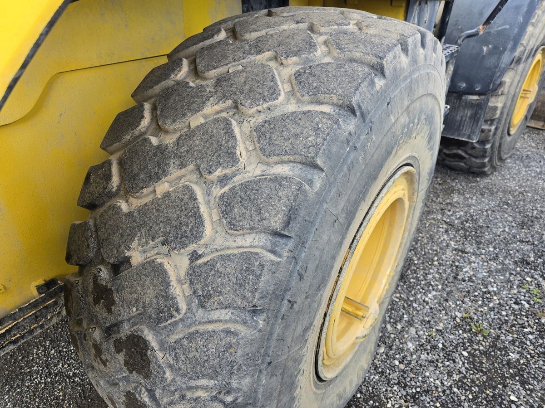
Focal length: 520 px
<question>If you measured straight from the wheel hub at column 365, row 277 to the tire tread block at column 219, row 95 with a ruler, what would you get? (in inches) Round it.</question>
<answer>31in</answer>
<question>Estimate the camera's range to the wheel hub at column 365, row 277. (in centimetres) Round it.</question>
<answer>153cm</answer>
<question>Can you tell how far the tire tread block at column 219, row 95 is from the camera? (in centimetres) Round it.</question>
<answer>100cm</answer>
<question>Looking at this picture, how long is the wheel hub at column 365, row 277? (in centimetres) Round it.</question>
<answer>63cm</answer>
